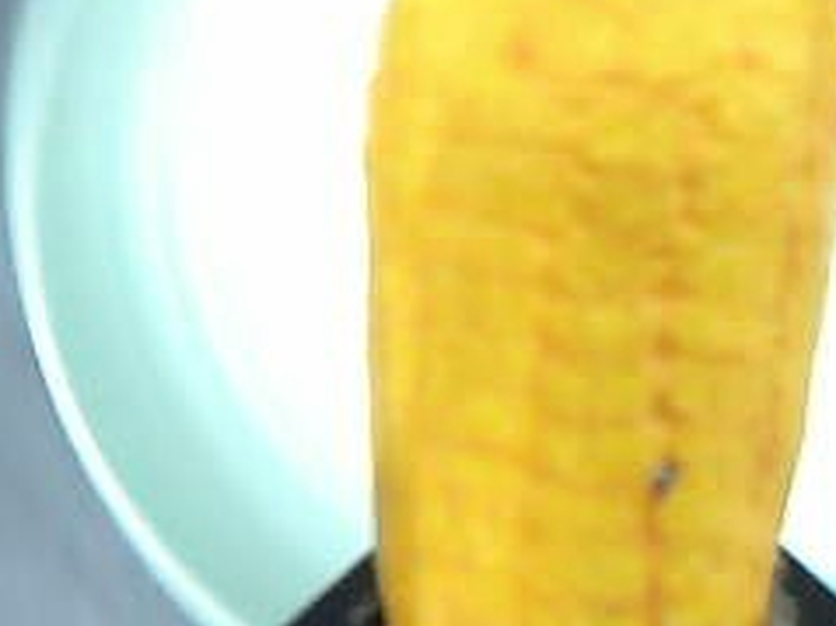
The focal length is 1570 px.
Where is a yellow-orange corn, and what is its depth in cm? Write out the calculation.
Location: (613, 68)
Opposite edges: (379, 493), (785, 493)
Apparent span = 785 - 379 = 406 px
Physical span ≈ 2.8 cm
Depth = focal length * physical span / apparent span = 1570 * 2.8 / 406 = 10.8 cm
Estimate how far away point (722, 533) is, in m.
0.106
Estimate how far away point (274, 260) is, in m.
0.274
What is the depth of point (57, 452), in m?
0.293
